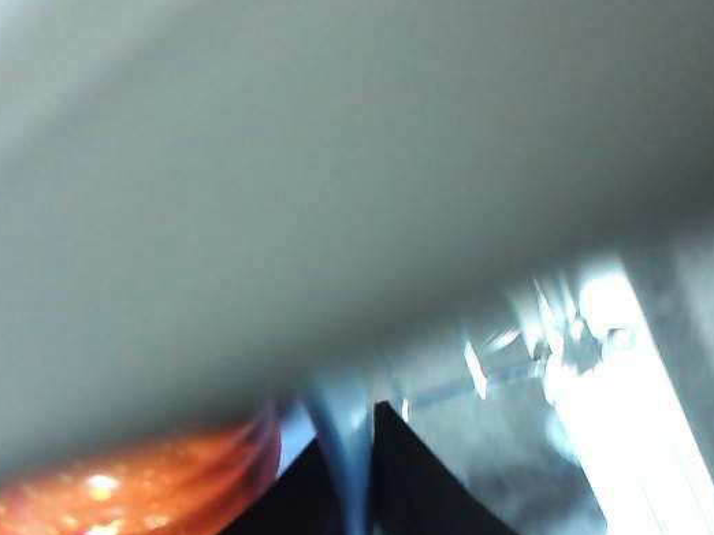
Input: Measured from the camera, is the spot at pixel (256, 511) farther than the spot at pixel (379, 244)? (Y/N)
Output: N
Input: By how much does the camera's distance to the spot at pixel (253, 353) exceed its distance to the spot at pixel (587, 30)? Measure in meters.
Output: 0.041
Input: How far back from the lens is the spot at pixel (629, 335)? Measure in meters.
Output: 0.210
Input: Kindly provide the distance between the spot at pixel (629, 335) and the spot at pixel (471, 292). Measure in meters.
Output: 0.055
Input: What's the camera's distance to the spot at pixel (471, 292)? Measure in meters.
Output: 0.224
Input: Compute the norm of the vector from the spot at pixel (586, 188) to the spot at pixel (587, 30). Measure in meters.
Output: 0.048
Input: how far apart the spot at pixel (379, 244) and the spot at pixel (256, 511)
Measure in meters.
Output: 0.144
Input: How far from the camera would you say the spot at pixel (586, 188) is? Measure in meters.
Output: 0.203
